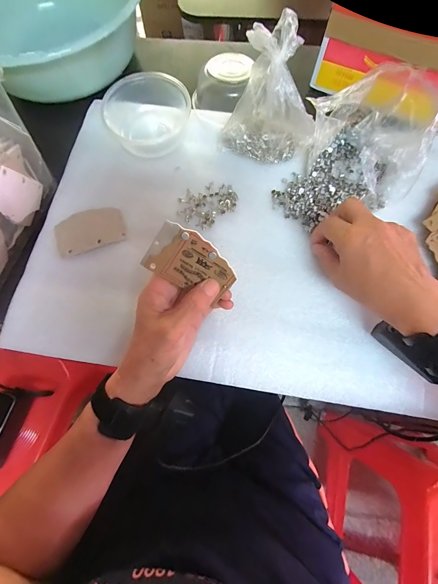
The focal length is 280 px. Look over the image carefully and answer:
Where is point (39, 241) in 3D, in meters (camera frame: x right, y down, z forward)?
(-0.225, -0.064, 0.349)

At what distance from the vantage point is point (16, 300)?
322 millimetres

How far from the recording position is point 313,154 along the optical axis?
1.133ft

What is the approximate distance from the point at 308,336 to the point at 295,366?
0.037 meters

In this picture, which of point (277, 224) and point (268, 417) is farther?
point (268, 417)

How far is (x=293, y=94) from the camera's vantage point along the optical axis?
31.1 centimetres

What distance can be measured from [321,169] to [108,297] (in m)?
0.315

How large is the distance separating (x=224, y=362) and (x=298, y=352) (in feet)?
0.271

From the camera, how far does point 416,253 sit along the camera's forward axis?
249mm

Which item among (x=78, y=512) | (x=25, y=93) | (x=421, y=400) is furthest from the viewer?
(x=25, y=93)

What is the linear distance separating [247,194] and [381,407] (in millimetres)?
290

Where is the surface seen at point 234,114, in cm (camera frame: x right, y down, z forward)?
(2.1, -23.1, 36.1)

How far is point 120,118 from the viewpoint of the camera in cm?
37.5

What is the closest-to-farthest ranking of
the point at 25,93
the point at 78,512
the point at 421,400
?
the point at 78,512
the point at 421,400
the point at 25,93

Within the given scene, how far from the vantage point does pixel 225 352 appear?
0.309 meters

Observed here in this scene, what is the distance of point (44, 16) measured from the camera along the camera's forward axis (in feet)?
1.503

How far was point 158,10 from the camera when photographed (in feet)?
3.342

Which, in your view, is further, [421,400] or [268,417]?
[268,417]

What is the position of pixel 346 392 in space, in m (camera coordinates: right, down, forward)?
(0.135, 0.106, 0.295)

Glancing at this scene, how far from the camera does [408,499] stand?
0.549 metres

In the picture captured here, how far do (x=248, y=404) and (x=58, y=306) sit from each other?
0.314 meters

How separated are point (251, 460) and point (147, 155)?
0.436 meters
